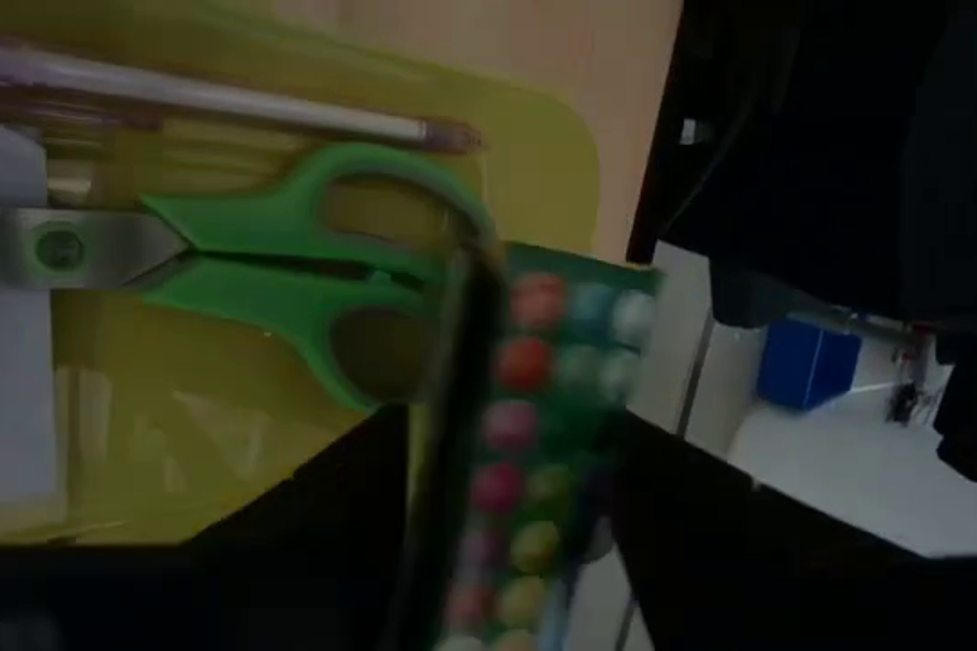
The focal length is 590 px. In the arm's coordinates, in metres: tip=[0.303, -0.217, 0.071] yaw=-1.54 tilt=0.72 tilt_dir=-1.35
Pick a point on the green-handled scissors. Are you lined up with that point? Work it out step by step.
Green-handled scissors: pixel (241, 259)
Going straight down, the gripper lands at: (330, 359)
Offset right in the image ≈ -0.023 m
Offset up in the image ≈ 0.030 m
Image right, in the arm's axes = (cos(yaw), sin(yaw)) = (cos(-1.54), sin(-1.54)) = (0.031, -1.000)
Image up, in the arm's axes = (-sin(yaw), cos(yaw)) = (1.000, 0.031)
Move = offset right * image right + offset up * image up = -0.023 * (0.031, -1.000) + 0.030 * (1.000, 0.031) = (0.029, 0.024) m
Target = tip + move = (0.303, -0.217) + (0.029, 0.024) = (0.332, -0.193) m
Length of the move = sqrt(0.029^2 + 0.024^2) = 0.038 m
Lined up (within 0.02 m)? 0.038 >= 0.02, so no
